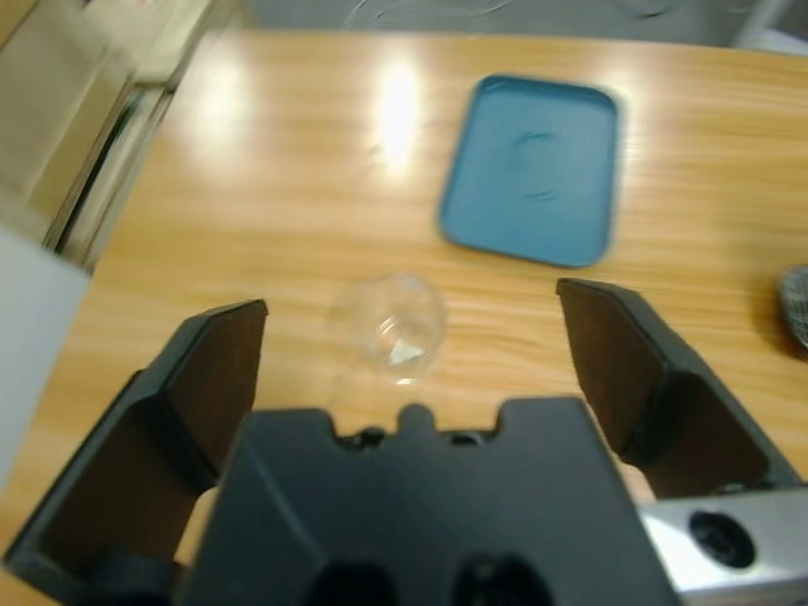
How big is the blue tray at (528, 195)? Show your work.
Actual size: about 17.0 cm
Opposite edges: (456, 152), (614, 184)
Size in pixels = sqrt((614 - 456)^2 + (184 - 152)^2) = 161 px
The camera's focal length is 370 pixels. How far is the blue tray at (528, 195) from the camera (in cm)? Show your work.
Depth = focal length * actual size / size in pixels = 370 * 17.0 / 161 = 39.1 cm
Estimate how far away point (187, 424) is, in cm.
7.7
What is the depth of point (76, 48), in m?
0.611
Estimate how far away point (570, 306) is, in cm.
11.2
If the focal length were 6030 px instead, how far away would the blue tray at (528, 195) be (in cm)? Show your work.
Depth = focal length * actual size / size in pixels = 6030 * 17.0 / 161 = 636.7 cm
